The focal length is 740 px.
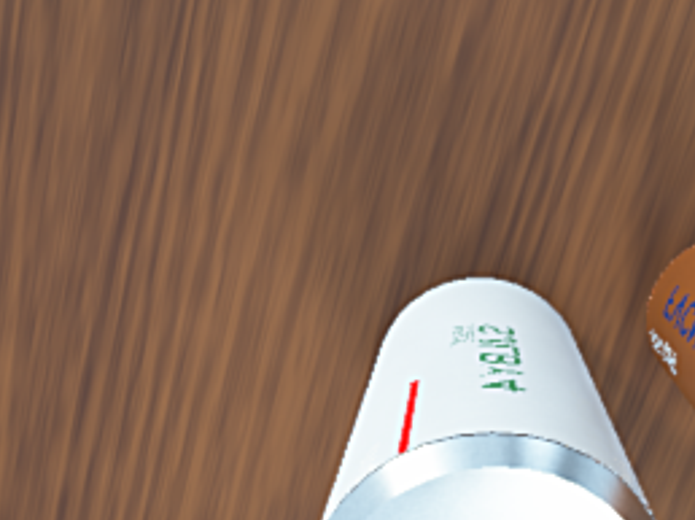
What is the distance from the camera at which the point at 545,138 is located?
0.223m

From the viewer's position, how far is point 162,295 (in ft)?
0.830

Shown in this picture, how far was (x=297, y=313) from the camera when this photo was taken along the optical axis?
247 millimetres

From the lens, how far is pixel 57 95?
0.245 metres
